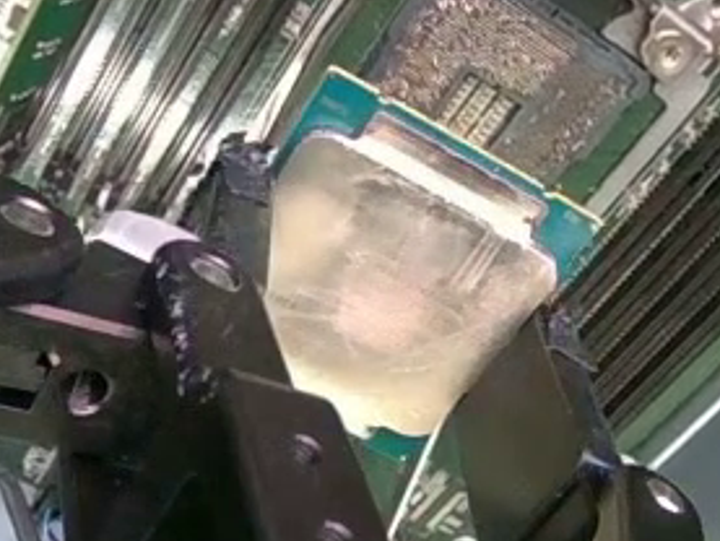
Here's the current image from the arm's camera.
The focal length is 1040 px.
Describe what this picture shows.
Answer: A black robotic gripper holds a computer processor with a shiny metal lid near an open socket on a circuit board, with rows of slots on either side.
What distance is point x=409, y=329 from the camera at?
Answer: 15.1 cm
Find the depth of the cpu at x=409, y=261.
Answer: 14.5 cm
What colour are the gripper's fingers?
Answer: Black
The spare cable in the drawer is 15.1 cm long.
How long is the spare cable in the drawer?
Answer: 15.1 cm
